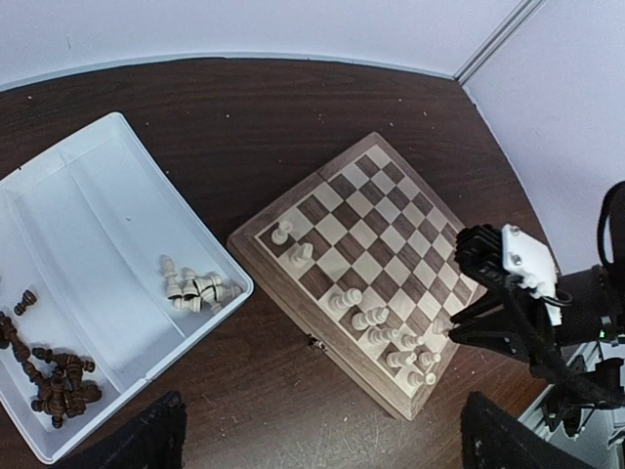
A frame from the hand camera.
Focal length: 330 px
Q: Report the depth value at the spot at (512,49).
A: Approximately 0.625 m.
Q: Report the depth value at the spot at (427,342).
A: Approximately 0.371 m.
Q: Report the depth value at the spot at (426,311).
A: Approximately 0.387 m.
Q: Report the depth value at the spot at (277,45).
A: Approximately 0.513 m.
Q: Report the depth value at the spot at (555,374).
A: Approximately 0.188 m.
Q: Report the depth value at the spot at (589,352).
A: Approximately 0.547 m.
